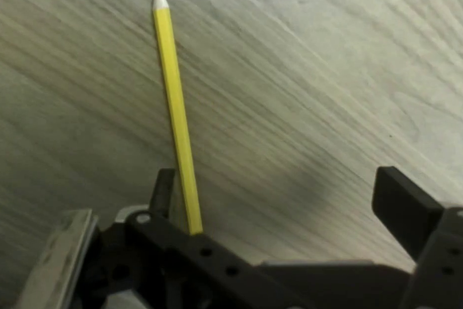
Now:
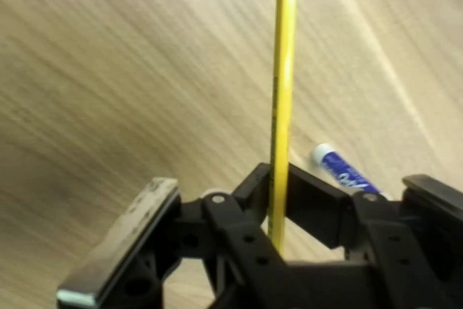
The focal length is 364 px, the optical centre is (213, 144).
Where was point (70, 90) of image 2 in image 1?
out of view
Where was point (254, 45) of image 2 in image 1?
out of view
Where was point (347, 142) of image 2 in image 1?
out of view
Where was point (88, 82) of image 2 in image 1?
out of view
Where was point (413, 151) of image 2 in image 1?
out of view
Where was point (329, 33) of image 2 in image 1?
out of view
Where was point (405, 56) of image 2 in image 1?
out of view
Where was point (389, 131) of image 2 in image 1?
out of view
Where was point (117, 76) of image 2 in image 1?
out of view
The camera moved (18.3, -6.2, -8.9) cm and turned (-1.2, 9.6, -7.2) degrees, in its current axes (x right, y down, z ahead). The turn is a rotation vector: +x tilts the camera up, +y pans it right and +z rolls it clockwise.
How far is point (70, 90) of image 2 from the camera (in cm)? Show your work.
Match in image 1: out of view, so can't triangulate
Estimated depth ≈ 25.7 cm
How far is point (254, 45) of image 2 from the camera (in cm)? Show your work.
Match in image 1: out of view, so can't triangulate
Estimated depth ≈ 27.1 cm
